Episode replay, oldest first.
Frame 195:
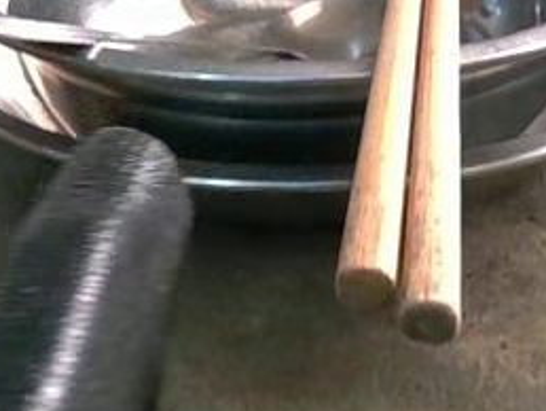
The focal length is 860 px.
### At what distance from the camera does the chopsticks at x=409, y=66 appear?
11.6 cm

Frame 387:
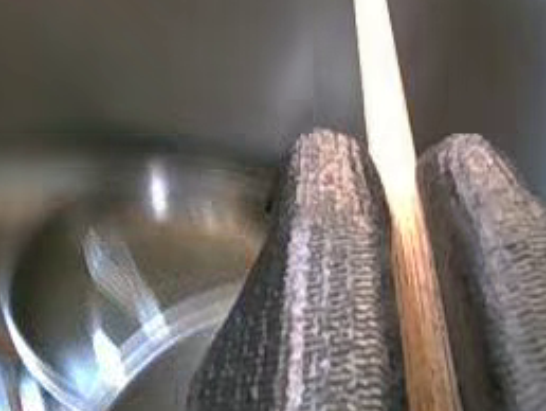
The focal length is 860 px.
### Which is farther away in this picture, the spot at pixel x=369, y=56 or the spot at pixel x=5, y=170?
the spot at pixel x=5, y=170

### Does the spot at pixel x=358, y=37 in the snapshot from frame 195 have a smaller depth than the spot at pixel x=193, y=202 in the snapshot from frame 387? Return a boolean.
true

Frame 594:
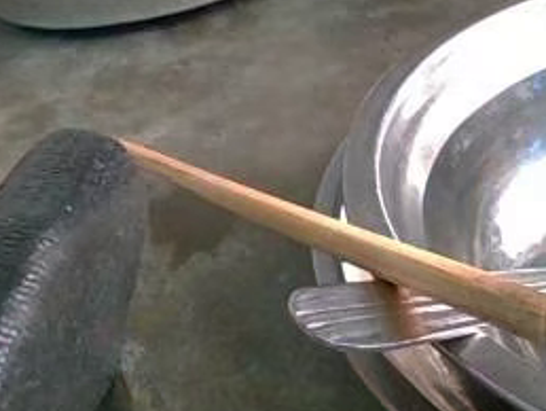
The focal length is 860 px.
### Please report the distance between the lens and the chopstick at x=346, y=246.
13.5 cm

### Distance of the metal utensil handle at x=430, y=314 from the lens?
12.6 cm

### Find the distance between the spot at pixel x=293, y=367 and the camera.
19.2 cm

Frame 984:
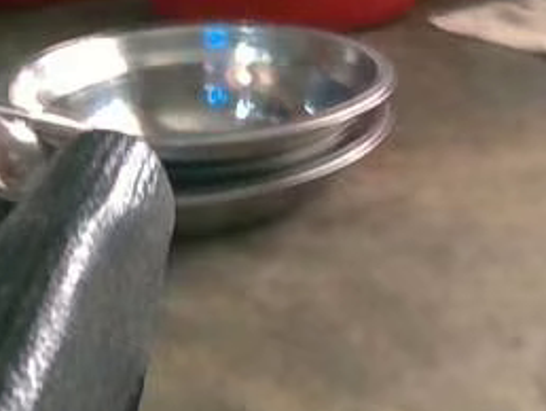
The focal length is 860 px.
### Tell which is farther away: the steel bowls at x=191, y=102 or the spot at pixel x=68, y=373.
the steel bowls at x=191, y=102

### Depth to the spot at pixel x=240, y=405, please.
23.9 cm

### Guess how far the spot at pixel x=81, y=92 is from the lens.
38.6 cm

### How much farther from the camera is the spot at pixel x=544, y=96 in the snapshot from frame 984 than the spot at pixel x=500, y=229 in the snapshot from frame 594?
28.0 cm

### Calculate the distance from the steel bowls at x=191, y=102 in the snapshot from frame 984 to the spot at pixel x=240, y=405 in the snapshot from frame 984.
18.6 cm

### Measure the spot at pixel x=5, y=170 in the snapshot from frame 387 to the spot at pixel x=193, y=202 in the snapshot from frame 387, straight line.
11.1 cm

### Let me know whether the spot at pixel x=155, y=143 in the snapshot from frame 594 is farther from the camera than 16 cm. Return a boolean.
true

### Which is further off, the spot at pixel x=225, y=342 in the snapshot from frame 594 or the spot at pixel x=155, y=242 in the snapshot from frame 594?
the spot at pixel x=155, y=242 in the snapshot from frame 594

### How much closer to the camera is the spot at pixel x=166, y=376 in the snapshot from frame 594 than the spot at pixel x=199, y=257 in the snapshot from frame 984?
11.6 cm

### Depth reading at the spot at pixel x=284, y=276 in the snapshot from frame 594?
21.7 cm

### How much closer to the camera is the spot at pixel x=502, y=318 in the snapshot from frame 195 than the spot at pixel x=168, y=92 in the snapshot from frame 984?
24.0 cm

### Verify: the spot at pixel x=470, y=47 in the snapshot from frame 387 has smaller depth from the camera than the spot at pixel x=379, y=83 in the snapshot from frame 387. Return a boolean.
false

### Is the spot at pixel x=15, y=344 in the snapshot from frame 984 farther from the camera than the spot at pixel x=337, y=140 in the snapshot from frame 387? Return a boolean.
false

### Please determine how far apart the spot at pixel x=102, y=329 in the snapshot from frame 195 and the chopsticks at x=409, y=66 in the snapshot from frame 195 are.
6.5 cm

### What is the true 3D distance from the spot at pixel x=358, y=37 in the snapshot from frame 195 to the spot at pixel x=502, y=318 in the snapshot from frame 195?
9.2 cm

